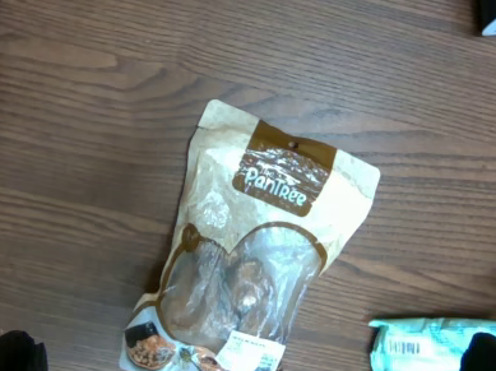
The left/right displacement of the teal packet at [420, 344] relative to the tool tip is 0.154m right.
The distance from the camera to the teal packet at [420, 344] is 0.349m.
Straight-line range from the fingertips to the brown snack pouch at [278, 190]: 0.245m.
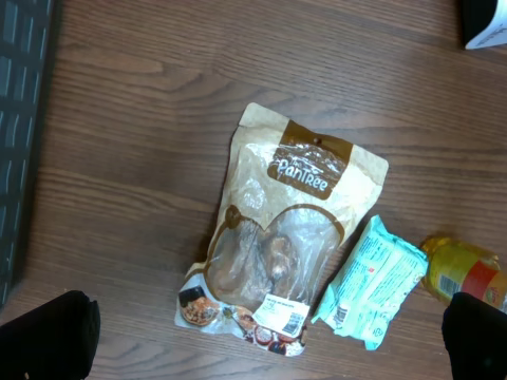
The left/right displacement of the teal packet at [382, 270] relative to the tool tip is 0.121m right.
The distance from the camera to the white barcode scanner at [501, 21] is 0.294m.
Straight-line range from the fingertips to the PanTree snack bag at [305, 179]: 0.245m.
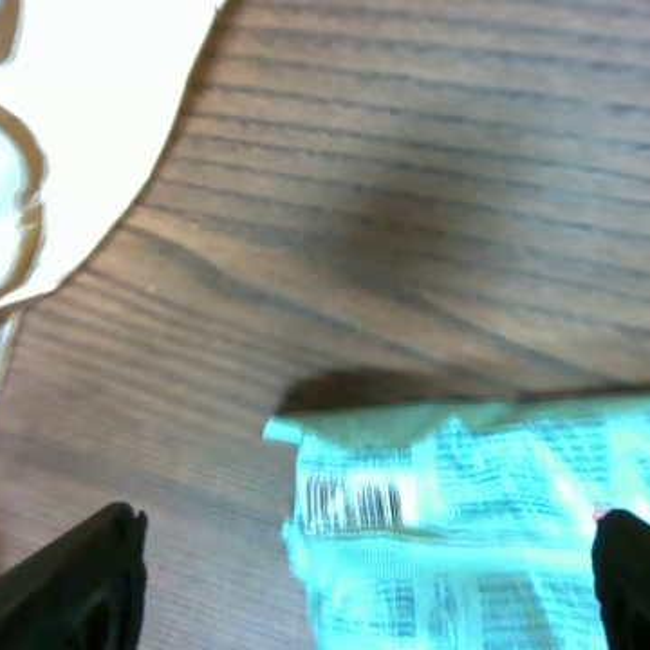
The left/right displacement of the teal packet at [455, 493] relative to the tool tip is 0.016m right.
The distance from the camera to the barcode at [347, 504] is 0.135m.
